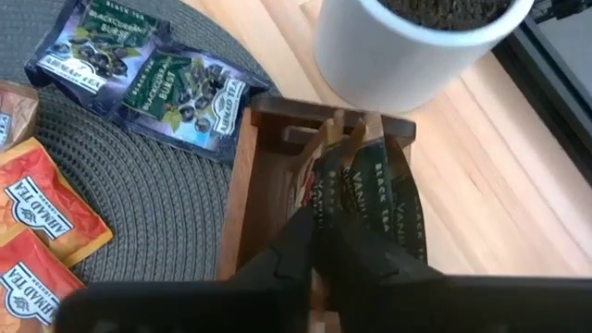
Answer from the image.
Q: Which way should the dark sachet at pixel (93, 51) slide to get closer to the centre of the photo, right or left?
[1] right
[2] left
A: 1
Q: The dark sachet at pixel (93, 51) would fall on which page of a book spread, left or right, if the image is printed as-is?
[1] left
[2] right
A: 1
